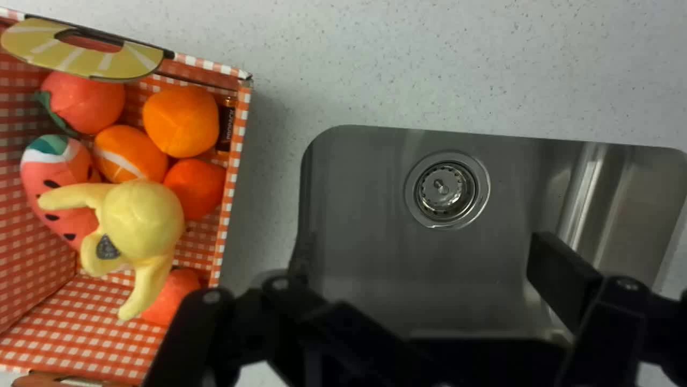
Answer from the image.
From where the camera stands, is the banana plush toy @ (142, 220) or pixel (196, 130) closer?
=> The banana plush toy @ (142, 220) is nearer.
